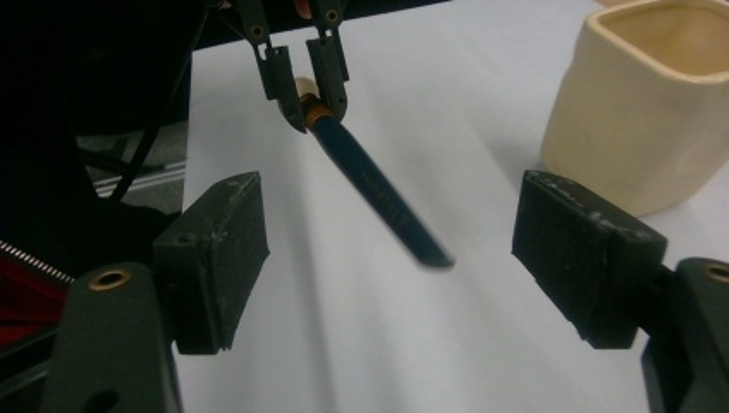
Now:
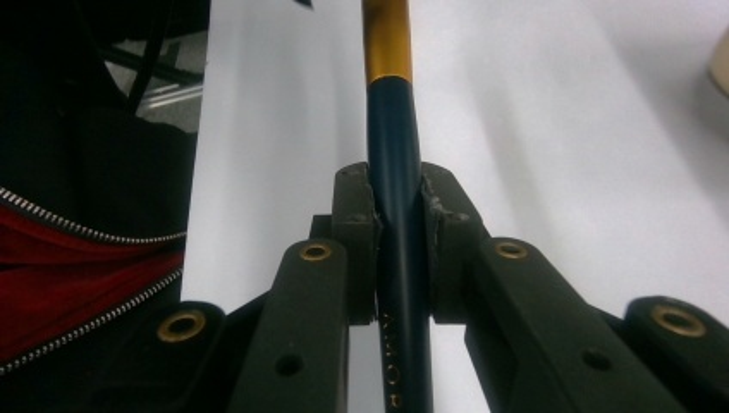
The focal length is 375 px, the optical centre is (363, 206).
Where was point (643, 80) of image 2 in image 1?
[503, 165]
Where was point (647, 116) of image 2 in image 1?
[506, 188]
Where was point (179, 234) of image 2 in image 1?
hidden
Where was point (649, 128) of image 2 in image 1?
[508, 196]
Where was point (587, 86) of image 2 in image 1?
[469, 170]
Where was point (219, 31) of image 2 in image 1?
[195, 126]
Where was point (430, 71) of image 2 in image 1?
hidden
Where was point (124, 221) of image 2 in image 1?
hidden
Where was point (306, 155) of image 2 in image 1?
[271, 219]
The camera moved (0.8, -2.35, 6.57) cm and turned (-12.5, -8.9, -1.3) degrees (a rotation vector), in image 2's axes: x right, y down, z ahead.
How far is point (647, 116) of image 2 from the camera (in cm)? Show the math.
In image 1: (506, 188)
Lens distortion: small
Without the rotation = (506, 188) rotated by (12.5, 8.9, 1.3) degrees = (586, 103)
Disparity in x = 586 - 647 = -61 px
Pixels from centre = 586 - 363 = 223 px
Depth = (focal length * move right - pixels from centre * move ahead) / disparity = (375 * 0.8 - 223 * 6.57) / (-61) = (300 - 1465.11) / (-61) = -1165.11 / (-61) = 19.1 cm
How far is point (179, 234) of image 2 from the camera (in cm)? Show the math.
In image 1: hidden, so can't triangulate
Depth by eye: about 21.3 cm
